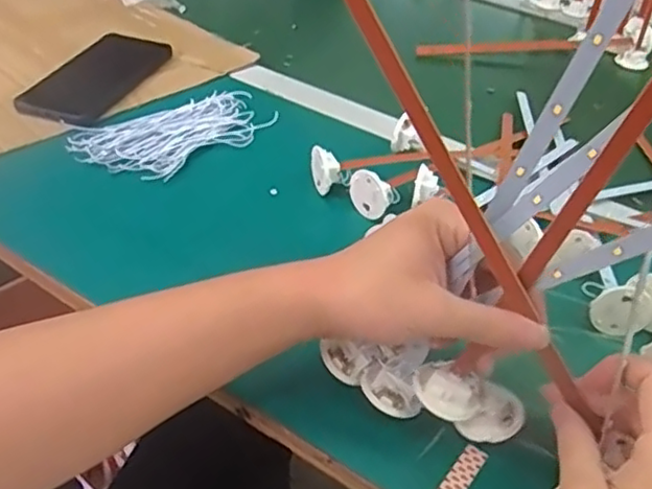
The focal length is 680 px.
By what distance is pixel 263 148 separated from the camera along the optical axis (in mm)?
605

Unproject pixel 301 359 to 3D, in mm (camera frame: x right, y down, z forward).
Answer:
(-14, 68, 399)

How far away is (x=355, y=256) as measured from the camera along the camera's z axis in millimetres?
348

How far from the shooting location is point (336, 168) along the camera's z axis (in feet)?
1.772

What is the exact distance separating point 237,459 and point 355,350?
339mm

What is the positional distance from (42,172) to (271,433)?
0.310 m

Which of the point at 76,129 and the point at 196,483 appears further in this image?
the point at 196,483

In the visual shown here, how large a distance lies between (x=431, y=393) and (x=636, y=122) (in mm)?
174

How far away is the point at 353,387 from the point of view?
1.295 ft

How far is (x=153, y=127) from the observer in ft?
2.005

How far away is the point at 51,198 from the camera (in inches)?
21.51

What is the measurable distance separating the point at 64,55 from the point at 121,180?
22.6cm

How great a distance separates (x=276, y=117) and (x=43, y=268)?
0.253 m

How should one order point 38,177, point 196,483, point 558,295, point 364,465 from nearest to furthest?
point 364,465 → point 558,295 → point 38,177 → point 196,483

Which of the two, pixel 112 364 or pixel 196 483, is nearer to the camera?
pixel 112 364

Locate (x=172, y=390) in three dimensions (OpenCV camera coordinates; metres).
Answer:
(-0.076, 0.073, 0.343)

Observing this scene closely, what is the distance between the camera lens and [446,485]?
359mm

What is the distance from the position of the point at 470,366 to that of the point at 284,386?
0.110 metres

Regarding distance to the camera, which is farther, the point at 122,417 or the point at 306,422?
the point at 306,422

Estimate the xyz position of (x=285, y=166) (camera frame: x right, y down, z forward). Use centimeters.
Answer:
(-3.5, -6.7, 58.6)

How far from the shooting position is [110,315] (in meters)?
0.341

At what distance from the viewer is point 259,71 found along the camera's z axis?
0.726m

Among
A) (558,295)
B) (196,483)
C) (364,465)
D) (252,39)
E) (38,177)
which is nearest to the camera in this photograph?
(364,465)
